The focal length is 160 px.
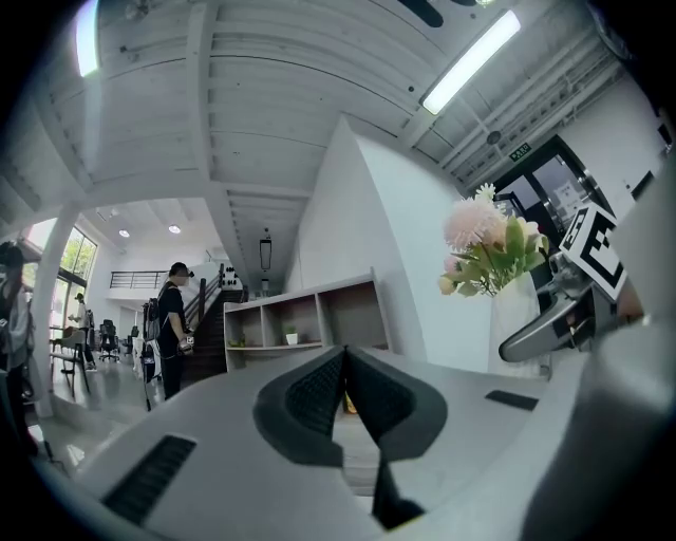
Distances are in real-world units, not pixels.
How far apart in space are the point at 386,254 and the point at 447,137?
2.002 meters

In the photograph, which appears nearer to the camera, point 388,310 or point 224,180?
point 388,310

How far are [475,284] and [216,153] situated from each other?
218.7 cm

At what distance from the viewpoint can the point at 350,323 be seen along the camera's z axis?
27.96 inches

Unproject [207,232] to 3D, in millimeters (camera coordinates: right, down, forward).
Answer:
(-4181, -1141, 4106)

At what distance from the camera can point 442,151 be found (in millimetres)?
1600

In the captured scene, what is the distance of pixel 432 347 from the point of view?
1.783 ft

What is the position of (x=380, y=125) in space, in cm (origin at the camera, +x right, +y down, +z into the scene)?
(41.3, -148.6, 128.8)

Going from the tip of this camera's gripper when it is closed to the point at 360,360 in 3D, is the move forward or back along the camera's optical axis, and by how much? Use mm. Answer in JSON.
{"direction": "back", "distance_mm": 20}

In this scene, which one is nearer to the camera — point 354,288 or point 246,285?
point 354,288

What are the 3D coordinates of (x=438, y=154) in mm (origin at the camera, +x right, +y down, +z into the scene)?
(1300, -1519, 1649)

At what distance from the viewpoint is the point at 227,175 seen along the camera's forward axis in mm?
1438

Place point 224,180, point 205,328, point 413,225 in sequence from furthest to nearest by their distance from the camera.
point 205,328
point 224,180
point 413,225

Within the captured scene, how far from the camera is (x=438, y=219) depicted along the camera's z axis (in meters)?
0.984

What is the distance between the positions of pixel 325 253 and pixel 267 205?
4.681 feet

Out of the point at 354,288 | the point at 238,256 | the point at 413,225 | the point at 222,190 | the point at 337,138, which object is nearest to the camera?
the point at 354,288

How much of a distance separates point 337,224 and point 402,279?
753mm

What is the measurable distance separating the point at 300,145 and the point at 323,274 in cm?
136.7

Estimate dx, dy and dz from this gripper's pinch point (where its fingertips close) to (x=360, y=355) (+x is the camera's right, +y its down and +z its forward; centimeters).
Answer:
(0.5, 0.2, -1.5)

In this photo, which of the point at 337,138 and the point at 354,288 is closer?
the point at 354,288

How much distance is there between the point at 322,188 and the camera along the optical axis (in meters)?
1.558

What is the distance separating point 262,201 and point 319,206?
3.401 feet

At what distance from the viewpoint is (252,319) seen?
0.862 metres

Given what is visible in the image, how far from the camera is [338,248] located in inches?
47.31

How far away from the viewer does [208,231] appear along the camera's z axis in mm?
4093

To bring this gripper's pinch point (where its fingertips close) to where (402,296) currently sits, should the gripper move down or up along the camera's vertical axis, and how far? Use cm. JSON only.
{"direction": "down", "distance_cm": 6.0}

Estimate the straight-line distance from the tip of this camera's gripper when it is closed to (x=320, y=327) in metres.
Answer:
0.541
